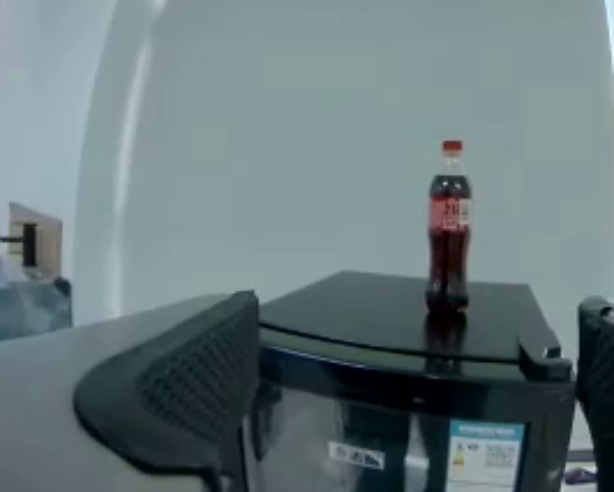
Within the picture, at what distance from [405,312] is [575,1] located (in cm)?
92.3

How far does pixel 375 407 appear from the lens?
0.34 metres

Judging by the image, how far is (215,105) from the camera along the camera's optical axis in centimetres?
116.3

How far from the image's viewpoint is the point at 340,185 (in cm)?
97.5

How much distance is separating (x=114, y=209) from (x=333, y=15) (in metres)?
1.11

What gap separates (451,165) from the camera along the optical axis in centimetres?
44.3

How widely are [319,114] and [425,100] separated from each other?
1.044 ft

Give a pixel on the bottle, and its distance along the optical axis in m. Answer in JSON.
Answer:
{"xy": [448, 225], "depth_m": 0.436}

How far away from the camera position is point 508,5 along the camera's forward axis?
67.5 centimetres

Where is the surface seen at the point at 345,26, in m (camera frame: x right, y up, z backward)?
(0.084, 0.646, -0.910)

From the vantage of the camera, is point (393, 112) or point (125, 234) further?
point (125, 234)

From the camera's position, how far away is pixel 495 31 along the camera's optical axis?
70.7 centimetres

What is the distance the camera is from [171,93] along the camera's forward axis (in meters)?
1.26

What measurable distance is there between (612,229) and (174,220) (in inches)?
53.54

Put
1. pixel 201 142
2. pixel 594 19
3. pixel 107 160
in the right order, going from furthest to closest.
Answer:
pixel 107 160 > pixel 201 142 > pixel 594 19

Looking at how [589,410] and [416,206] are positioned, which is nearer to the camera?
[589,410]

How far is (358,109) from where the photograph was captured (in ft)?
3.02

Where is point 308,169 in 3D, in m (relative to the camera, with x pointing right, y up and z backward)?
(-0.001, 0.216, -1.016)
